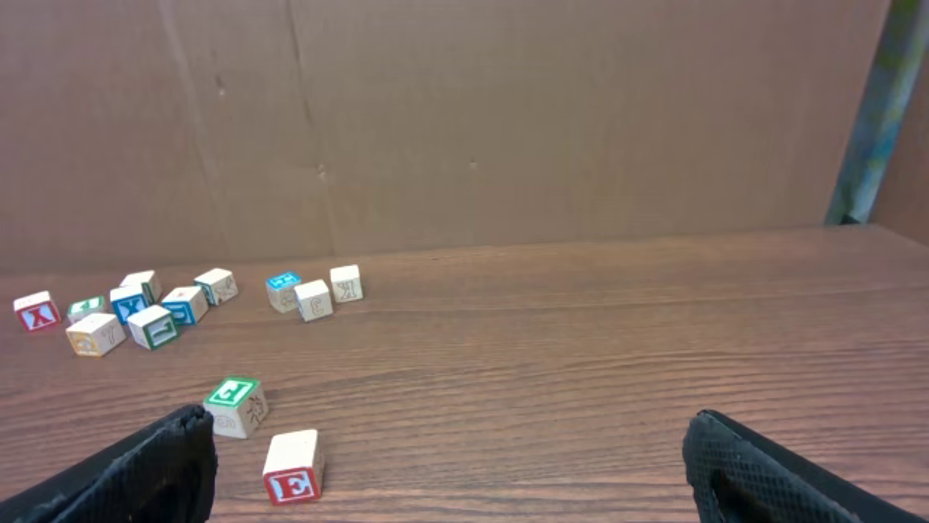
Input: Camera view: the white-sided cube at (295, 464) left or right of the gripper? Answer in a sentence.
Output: Compared with the jaws, the white-sided cube at (295, 464) is off to the left.
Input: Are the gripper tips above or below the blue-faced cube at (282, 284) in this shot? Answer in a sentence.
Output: In the shot, the gripper tips are below the blue-faced cube at (282, 284).
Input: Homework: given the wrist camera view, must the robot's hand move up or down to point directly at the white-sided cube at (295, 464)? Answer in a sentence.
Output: To face the white-sided cube at (295, 464) head-on, the arm should shift in its camera frame down.
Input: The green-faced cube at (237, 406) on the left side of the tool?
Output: Yes
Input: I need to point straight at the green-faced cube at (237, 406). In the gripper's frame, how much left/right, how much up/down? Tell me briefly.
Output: Shift 0.161 m to the left and 0.163 m down.
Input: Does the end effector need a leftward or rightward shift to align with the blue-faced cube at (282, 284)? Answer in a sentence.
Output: From the hand's current position, the blue-faced cube at (282, 284) is to the left.
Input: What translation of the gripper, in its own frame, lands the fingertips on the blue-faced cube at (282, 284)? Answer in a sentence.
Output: It's 0.193 m to the left, 0.161 m down and 0.373 m forward in the gripper's frame.
